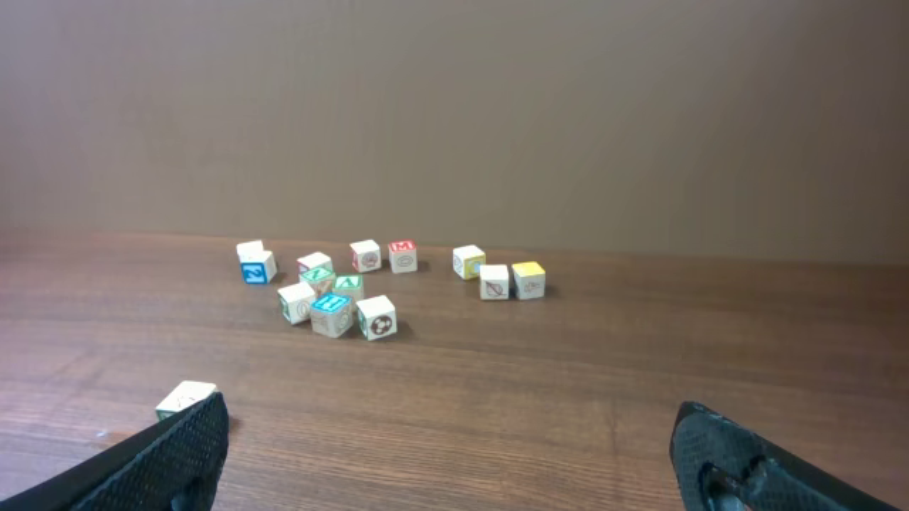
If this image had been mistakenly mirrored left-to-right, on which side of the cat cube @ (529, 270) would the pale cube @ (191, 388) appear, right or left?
right

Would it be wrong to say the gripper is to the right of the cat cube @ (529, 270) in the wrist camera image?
yes

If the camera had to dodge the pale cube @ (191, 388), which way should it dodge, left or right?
right

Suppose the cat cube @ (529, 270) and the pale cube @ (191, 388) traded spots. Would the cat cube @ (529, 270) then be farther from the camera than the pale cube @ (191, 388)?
no

